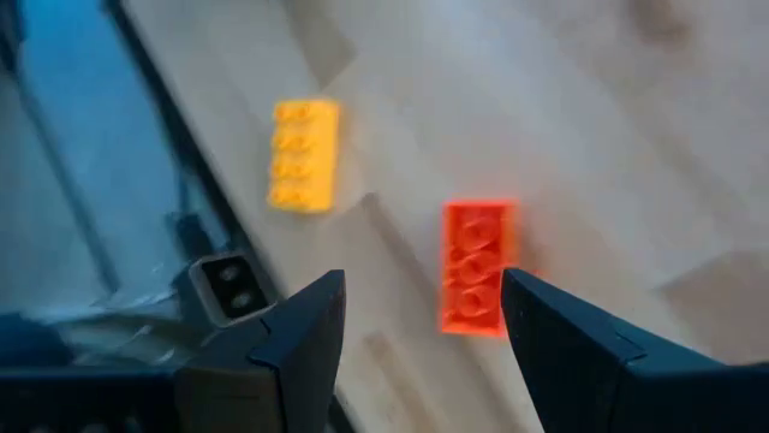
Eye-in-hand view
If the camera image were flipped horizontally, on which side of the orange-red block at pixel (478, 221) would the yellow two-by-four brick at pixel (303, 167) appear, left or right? right
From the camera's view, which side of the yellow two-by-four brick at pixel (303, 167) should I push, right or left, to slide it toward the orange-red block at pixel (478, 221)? left
